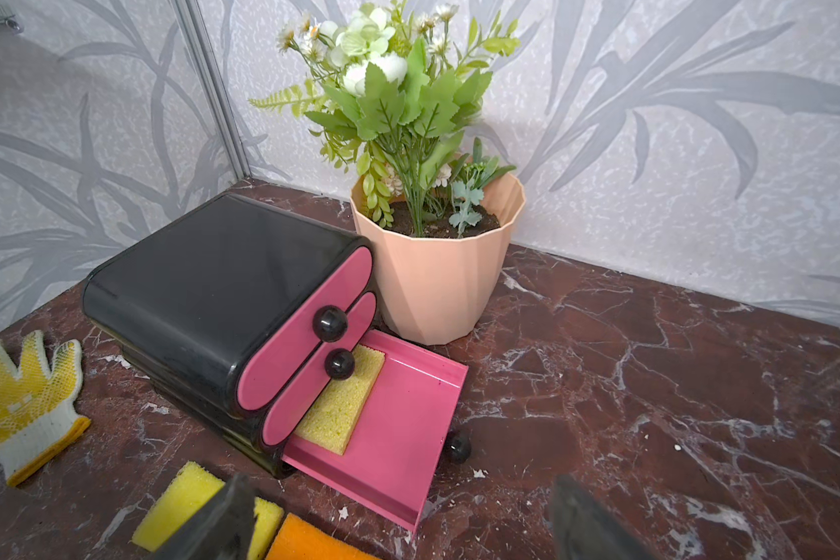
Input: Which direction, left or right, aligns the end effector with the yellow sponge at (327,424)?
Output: left
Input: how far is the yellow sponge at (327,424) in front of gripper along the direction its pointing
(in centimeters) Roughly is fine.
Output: 20
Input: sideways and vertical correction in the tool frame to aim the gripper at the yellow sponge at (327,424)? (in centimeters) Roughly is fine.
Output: left 8; down 19
